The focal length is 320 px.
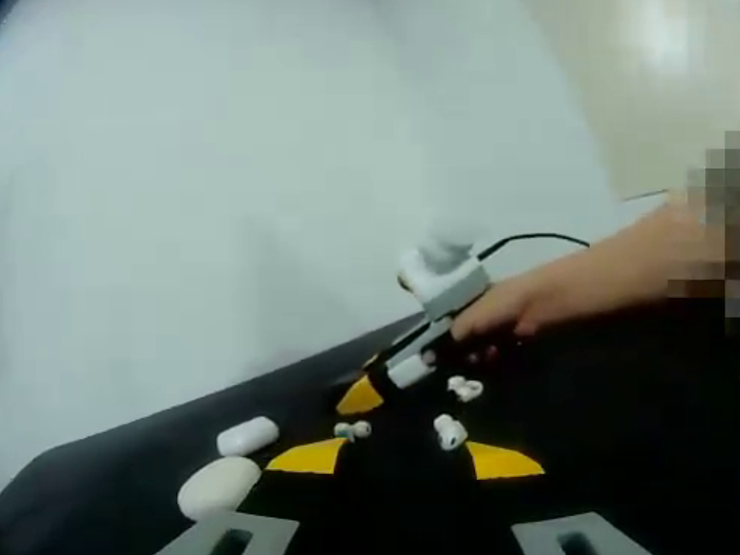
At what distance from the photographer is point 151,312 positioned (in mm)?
492

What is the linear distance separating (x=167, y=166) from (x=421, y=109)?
0.743 m

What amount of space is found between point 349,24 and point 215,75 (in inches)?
22.05

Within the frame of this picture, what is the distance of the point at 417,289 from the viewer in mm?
267

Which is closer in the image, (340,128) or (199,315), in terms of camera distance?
(199,315)

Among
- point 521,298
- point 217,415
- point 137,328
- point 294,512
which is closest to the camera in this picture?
point 294,512

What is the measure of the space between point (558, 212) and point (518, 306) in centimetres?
53.9

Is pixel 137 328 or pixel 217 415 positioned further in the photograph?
pixel 137 328

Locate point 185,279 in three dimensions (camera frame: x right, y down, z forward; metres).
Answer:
(-0.358, -0.002, 0.543)

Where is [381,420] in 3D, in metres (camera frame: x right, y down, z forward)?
(0.007, 0.113, 0.235)

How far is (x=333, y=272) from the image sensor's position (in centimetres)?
72.7

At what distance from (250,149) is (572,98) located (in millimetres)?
751

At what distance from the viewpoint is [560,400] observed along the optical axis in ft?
0.569

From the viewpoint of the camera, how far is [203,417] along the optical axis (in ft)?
1.209

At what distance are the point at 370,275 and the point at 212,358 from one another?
417 mm

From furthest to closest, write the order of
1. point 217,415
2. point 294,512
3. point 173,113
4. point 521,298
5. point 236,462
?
point 173,113
point 217,415
point 521,298
point 236,462
point 294,512

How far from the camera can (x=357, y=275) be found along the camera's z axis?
0.762 meters

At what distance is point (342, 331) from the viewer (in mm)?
716

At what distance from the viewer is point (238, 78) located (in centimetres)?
64.7

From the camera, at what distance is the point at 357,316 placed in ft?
2.443

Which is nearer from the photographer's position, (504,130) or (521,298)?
(521,298)

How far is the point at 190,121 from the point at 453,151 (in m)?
0.707

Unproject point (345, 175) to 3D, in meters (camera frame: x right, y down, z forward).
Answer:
(-0.067, -0.260, 0.783)
